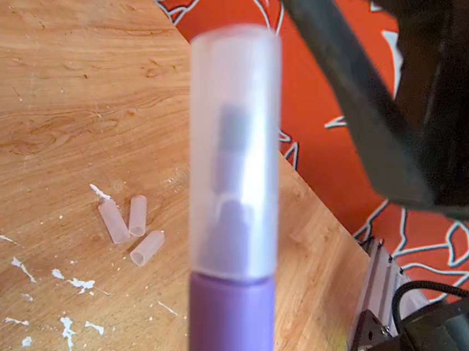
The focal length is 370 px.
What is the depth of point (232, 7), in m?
0.696
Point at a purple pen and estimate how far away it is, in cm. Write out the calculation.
Pixel: (217, 86)
Edge pixels: (190, 284), (274, 285)
Size in pixels = sqrt((274 - 190)^2 + (285 - 284)^2) = 84 px
Physical size ≈ 1.4 cm
Distance = focal length * physical size / size in pixels = 370 * 1.4 / 84 = 6.2 cm
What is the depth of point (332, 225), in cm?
61.5
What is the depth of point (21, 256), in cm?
26.7
